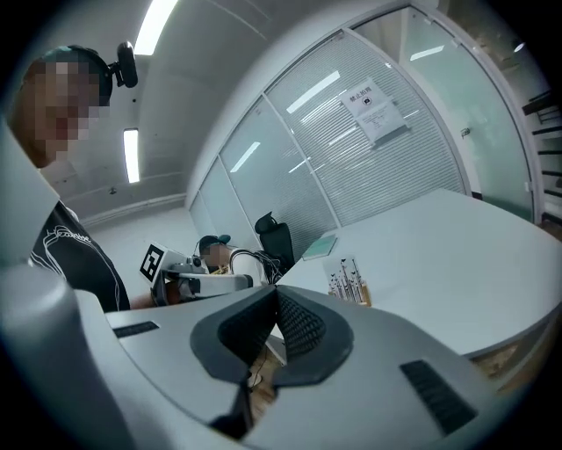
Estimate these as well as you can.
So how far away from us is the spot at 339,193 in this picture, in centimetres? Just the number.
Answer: 106.6
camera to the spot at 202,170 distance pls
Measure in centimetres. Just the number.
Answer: 224.8
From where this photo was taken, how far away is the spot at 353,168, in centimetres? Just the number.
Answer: 94.0
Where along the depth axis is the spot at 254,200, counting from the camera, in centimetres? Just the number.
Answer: 168.4
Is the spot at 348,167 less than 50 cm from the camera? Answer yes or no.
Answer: No.
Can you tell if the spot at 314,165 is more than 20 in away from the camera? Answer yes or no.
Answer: Yes.
